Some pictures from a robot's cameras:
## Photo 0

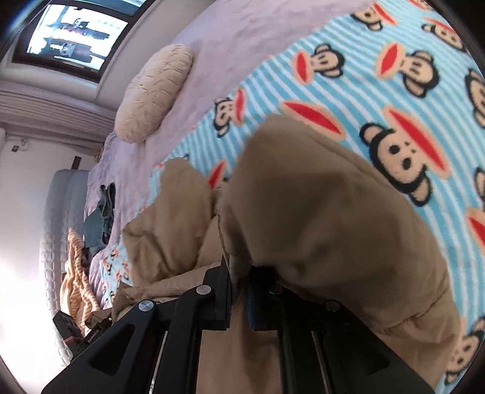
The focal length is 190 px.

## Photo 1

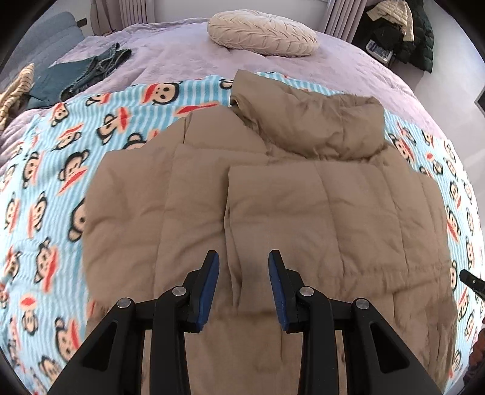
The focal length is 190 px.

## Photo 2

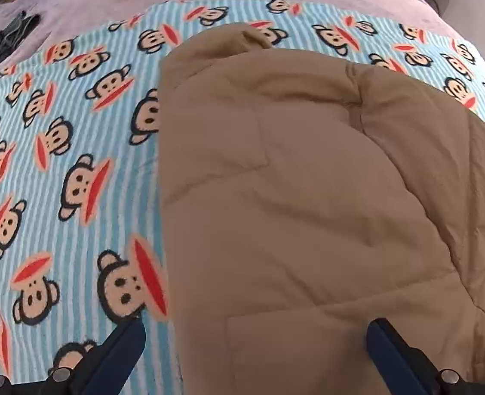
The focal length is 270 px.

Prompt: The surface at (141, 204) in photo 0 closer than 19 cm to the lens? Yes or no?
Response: No.

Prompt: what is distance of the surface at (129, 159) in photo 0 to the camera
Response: Approx. 57.8 cm.

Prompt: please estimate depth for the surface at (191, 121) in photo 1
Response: Approx. 19.7 cm.

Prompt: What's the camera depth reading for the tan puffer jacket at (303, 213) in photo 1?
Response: Approx. 15.8 cm.

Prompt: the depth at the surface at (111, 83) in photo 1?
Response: Approx. 31.0 cm.

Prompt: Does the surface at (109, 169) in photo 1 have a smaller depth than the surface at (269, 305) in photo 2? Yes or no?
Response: No.

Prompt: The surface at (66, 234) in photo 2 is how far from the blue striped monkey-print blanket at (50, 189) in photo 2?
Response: Approx. 7.1 cm.

